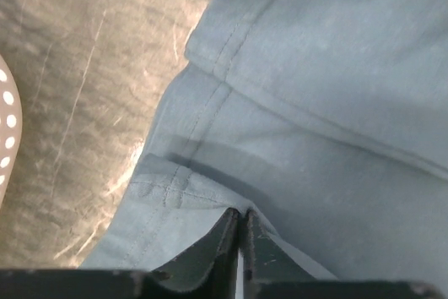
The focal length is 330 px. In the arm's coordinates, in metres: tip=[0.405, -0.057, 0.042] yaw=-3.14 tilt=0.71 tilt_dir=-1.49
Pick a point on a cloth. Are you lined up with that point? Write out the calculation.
Cloth: at (347, 106)
Spot straight below the gripper: (248, 201)
Gap right in the picture ≈ 0.047 m
Gap up in the picture ≈ 0.049 m
Picture right, in the arm's axes = (cos(yaw), sin(yaw)) = (cos(-3.14), sin(-3.14)) = (-1.000, -0.002)
Picture up, in the arm's axes = (-sin(yaw), cos(yaw)) = (0.002, -1.000)
Move = gap right × picture right + gap up × picture up = 0.047 × (-1.000, -0.002) + 0.049 × (0.002, -1.000) = (-0.047, -0.049) m
Goal = tip + move = (0.405, -0.057) + (-0.047, -0.049) = (0.358, -0.106) m
Length of the move = √((-0.047)² + (-0.049)²) = 0.068 m
Lined up (within 0.02 m)? 0.068 ≥ 0.02, so no
